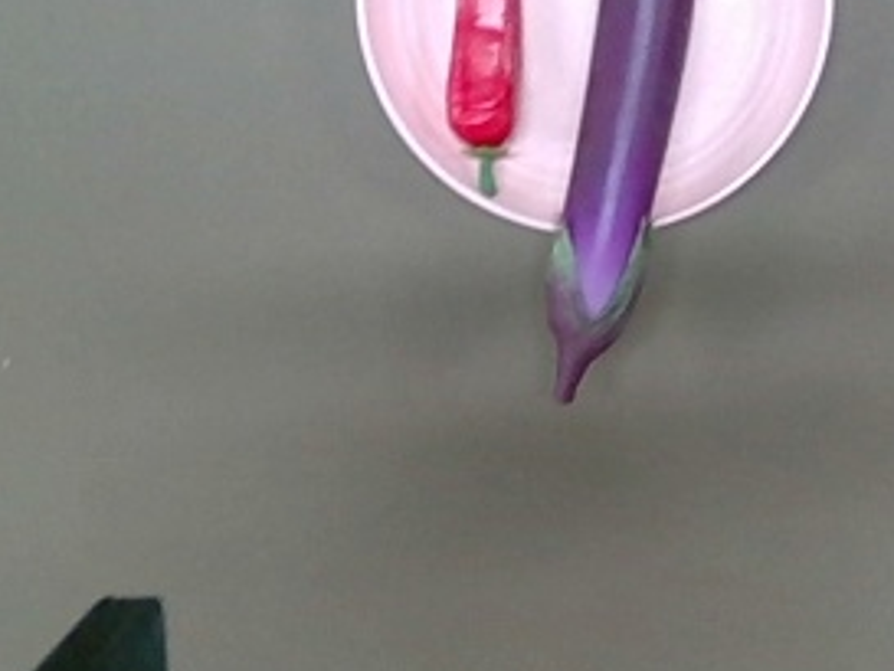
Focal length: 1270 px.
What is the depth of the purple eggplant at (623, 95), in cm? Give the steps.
Real size ≈ 3.4 cm
Opposite edges: (589, 91), (676, 103)
Size in the image = √((676 - 589)² + (103 - 91)²) = 88 px
Distance = focal length × real size / size in the image = 1270 × 3.4 / 88 = 49.1 cm
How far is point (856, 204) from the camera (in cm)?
56.3
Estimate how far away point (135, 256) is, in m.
0.566
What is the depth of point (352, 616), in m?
0.585
